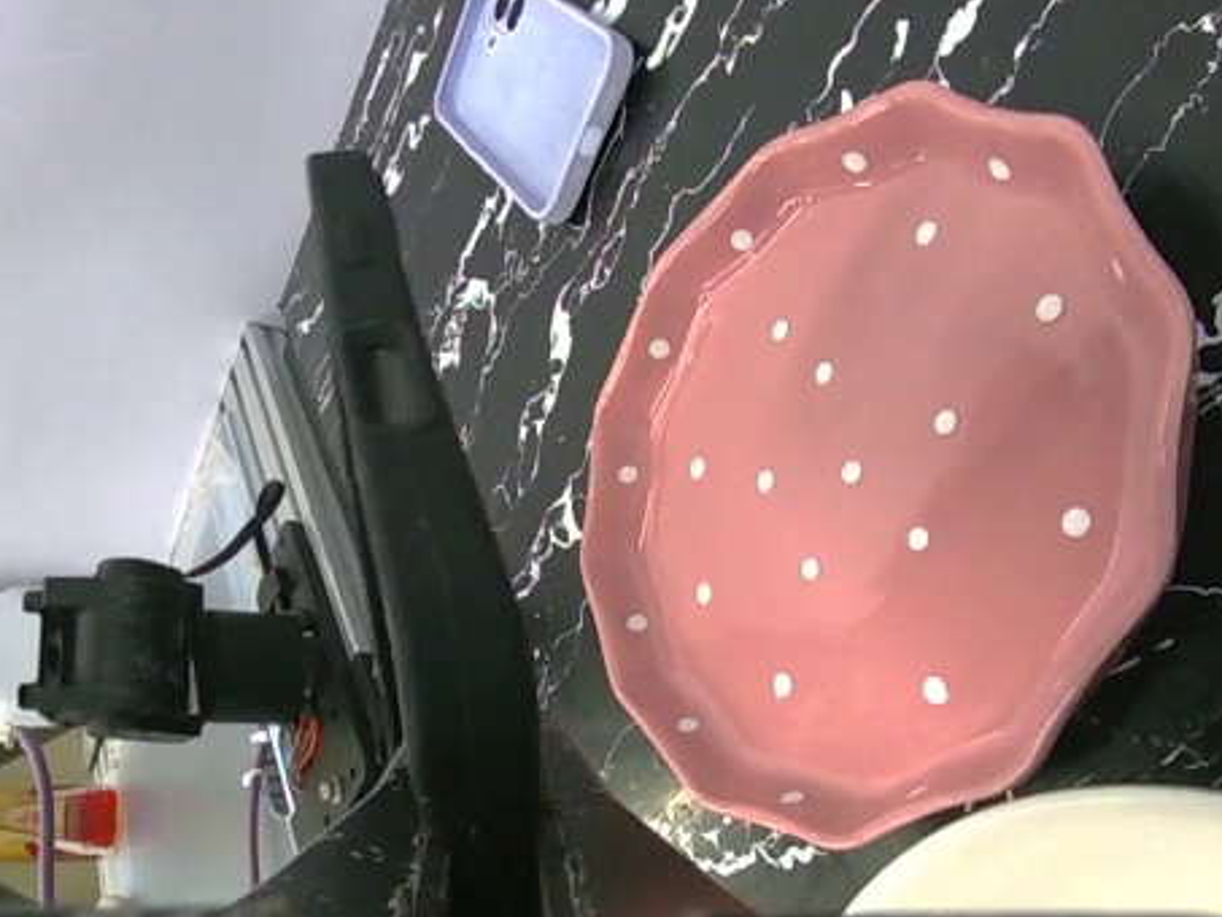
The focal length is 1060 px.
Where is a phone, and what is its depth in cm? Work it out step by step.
Pixel: (535, 76)
Endpoints: (491, 173), (564, 0)
Size in the image = √((564 - 491)² + (173 - 0)²) = 188 px
Actual size ≈ 7.6 cm
Distance = focal length · actual size / size in the image = 1060 · 7.6 / 188 = 42.9 cm
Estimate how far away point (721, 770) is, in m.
0.309
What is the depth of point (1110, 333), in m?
0.228
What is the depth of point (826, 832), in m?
0.268
